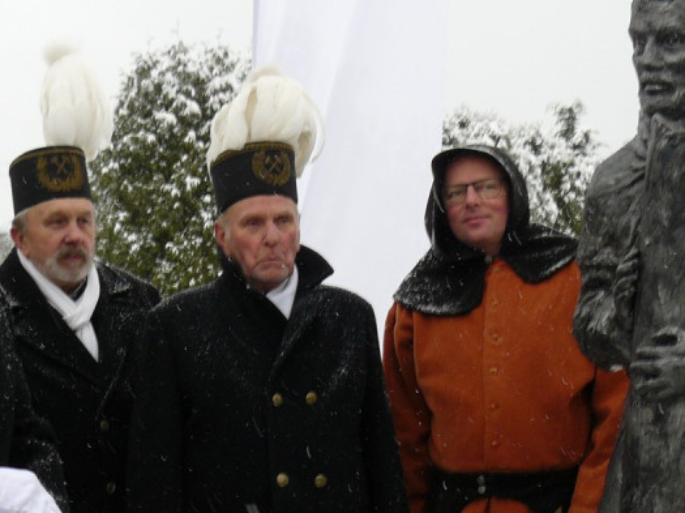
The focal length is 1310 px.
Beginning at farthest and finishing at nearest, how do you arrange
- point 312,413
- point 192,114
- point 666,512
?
point 192,114, point 312,413, point 666,512

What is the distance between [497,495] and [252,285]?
3.02 feet

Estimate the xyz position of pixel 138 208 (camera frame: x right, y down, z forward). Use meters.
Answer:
(-1.62, -0.38, 10.46)

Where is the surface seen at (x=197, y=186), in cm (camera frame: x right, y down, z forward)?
(-115, -56, 1039)

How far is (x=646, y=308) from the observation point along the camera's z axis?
252 centimetres

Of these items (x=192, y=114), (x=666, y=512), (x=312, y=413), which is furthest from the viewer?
(x=192, y=114)

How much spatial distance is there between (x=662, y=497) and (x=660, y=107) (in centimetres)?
73

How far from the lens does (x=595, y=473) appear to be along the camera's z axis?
11.5ft

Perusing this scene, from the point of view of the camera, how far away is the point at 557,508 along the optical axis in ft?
12.0

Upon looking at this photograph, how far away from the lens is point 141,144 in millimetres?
10622

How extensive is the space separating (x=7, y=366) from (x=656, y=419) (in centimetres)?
147

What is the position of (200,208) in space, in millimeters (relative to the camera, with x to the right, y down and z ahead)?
(-1128, -381, 10399)

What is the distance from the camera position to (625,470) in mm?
2543

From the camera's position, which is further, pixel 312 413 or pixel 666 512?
pixel 312 413

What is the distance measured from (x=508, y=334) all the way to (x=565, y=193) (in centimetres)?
976

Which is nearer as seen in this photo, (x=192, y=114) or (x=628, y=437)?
(x=628, y=437)

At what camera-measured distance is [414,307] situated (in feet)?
13.0

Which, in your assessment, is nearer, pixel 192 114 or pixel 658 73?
pixel 658 73

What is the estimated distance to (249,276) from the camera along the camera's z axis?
3553mm

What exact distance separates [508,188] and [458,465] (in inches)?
32.5

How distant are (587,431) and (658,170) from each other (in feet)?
4.71

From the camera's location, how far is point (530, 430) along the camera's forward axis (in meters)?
3.69

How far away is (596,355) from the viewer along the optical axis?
8.77ft
